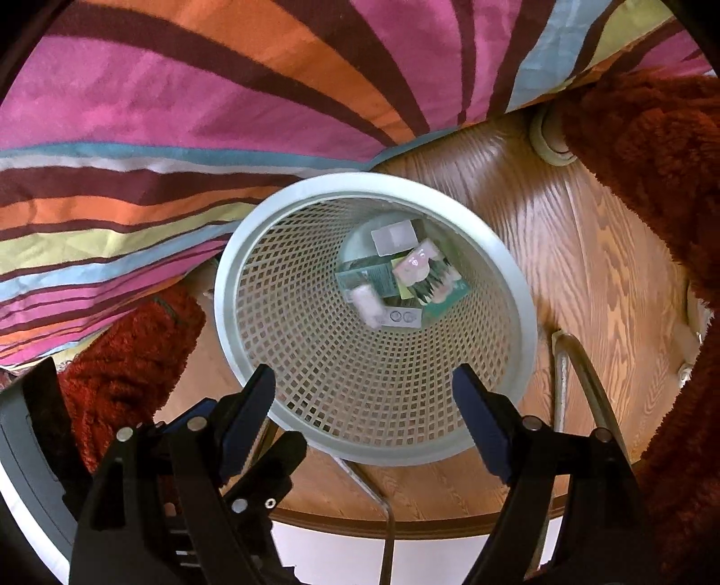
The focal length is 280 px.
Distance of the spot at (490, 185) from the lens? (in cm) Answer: 32.4cm or so.
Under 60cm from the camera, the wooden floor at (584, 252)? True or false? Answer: true
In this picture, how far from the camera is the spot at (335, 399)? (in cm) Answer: Around 28.6cm.
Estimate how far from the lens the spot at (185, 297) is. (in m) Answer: Depth: 0.351m.
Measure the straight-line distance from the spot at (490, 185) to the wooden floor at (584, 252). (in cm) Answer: About 18.1cm.
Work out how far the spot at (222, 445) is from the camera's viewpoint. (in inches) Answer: Depth: 2.6in.
